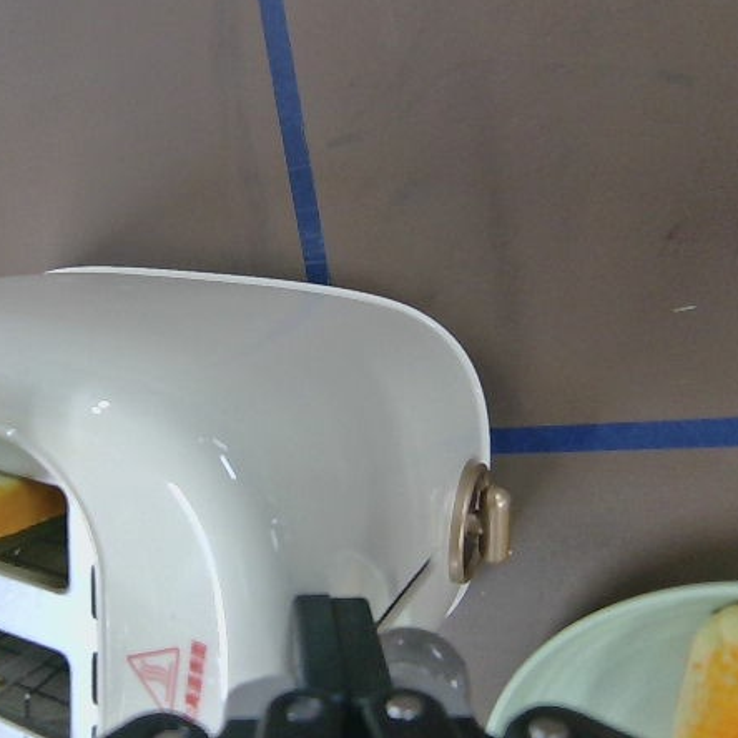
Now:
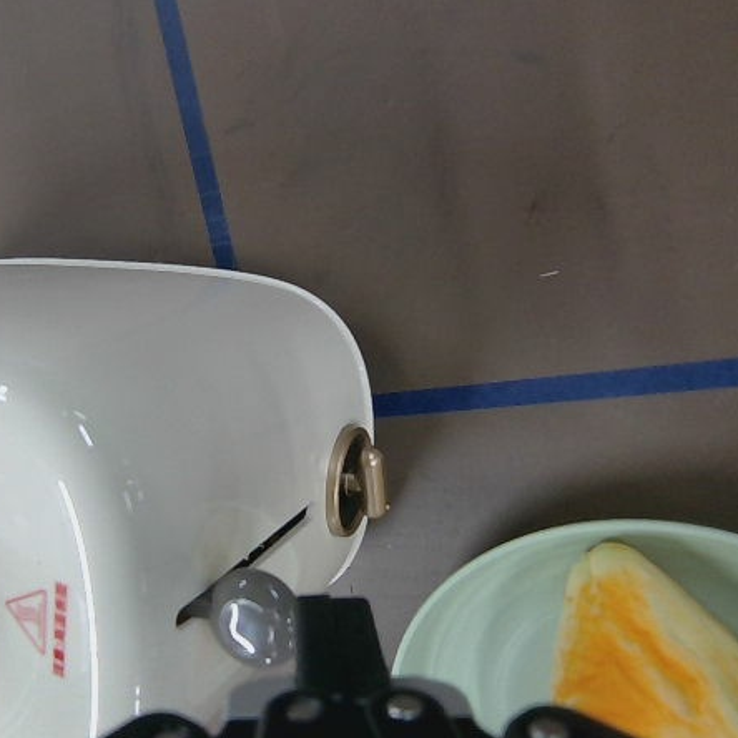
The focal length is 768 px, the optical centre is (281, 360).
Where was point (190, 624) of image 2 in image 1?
hidden
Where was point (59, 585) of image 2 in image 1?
[196, 644]
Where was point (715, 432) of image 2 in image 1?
out of view
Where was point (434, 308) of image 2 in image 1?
[552, 340]
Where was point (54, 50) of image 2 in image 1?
[149, 54]
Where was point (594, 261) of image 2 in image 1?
out of view
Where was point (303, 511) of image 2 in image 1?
[431, 554]
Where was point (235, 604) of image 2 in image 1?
hidden
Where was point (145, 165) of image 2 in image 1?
[240, 177]
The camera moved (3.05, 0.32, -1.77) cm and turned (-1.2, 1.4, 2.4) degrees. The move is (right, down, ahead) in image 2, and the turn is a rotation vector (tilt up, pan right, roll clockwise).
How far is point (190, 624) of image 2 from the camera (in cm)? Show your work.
Match in image 1: hidden, so can't triangulate
Depth by eye ≈ 17.8 cm
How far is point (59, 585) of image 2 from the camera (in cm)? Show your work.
Match in image 1: (196, 644)
Lens distortion: small
With the camera's turn undone = (196, 644) rotated by (1.2, -1.4, -2.4) degrees = (189, 630)
Shift in x = 189 − 59 = 130 px
Pixels from centre = 189 − 281 = -92 px
Depth = (focal length × move right − pixels from centre × move ahead) ÷ shift = (768 × 3.05 − (-92) × (-1.77)) ÷ 130 = (2342.4 − 162.84) ÷ 130 = 2179.56 ÷ 130 = 16.8 cm
